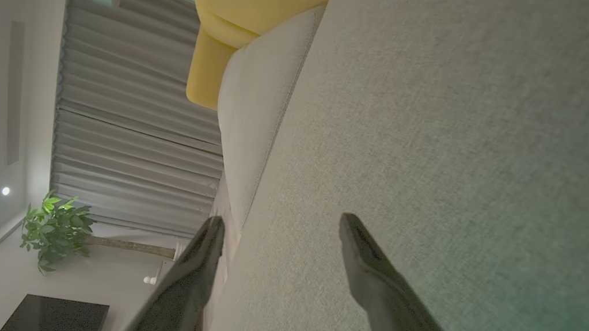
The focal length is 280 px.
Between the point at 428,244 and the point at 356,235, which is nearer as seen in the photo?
the point at 356,235

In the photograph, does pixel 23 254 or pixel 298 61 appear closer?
pixel 298 61

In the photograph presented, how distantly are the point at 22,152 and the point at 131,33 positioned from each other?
1.914m

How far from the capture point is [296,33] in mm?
646

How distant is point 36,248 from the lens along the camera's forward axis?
112.02 inches

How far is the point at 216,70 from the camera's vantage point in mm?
2782

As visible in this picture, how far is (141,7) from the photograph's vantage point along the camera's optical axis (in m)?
3.270

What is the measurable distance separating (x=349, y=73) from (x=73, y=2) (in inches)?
161.64

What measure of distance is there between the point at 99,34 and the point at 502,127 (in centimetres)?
412.3

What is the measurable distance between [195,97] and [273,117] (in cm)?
246.2

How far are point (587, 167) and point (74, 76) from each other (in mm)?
4260

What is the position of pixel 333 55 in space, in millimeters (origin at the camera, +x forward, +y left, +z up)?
(302, -38, 109)

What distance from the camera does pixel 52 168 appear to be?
3.440m

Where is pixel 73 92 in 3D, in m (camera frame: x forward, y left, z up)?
(3.295, 2.619, 0.877)

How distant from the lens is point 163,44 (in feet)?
11.255

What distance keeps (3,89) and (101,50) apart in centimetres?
106.3

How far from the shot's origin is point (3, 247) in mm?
2744

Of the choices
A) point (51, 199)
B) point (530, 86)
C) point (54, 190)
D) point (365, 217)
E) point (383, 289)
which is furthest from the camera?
point (54, 190)

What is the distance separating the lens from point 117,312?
260.4cm

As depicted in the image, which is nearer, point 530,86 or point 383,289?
point 383,289

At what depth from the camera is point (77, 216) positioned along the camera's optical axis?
9.663ft

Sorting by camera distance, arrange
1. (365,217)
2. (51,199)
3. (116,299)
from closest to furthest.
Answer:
(365,217) → (116,299) → (51,199)

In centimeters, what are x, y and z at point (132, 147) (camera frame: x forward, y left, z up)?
(365.2, 213.4, 24.6)
